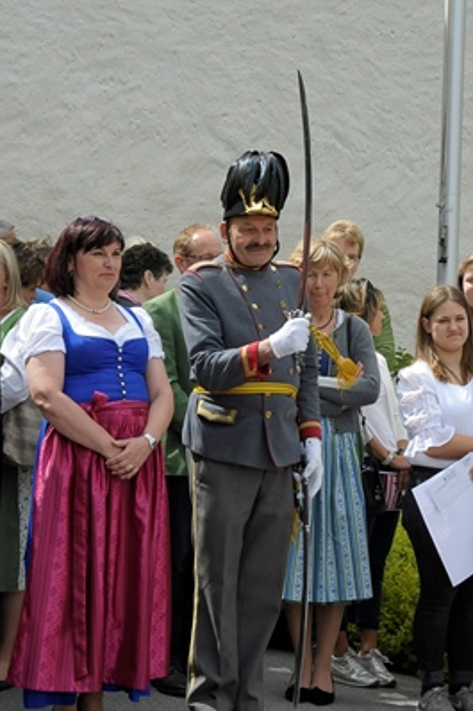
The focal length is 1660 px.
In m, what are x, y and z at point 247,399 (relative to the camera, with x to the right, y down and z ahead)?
(0.04, 0.16, 6.16)

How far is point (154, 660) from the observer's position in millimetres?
5871

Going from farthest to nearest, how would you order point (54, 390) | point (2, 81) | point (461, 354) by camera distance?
point (2, 81) → point (461, 354) → point (54, 390)

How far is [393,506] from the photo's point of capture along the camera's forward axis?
7414mm

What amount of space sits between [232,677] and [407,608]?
189 centimetres

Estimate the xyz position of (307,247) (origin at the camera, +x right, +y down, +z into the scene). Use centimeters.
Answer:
(26, -40, 610)

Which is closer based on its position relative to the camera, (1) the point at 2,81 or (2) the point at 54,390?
(2) the point at 54,390

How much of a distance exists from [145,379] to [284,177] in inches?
36.5

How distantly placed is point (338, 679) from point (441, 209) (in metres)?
3.76

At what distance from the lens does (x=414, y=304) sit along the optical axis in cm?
1313

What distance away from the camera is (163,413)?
6031 mm

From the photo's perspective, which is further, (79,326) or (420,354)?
(420,354)

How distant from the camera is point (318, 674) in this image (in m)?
6.96

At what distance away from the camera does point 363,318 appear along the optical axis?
7.51 m

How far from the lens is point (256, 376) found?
6.12 m

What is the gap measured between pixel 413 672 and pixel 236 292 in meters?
2.60

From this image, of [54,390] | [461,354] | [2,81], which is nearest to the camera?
[54,390]

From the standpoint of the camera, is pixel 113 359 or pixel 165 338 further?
pixel 165 338

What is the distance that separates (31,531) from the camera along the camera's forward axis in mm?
5870

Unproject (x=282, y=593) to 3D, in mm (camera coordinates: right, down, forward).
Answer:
(184, 947, 6593)

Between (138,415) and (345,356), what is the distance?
137 centimetres

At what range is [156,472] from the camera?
237 inches

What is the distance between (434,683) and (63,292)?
224 centimetres
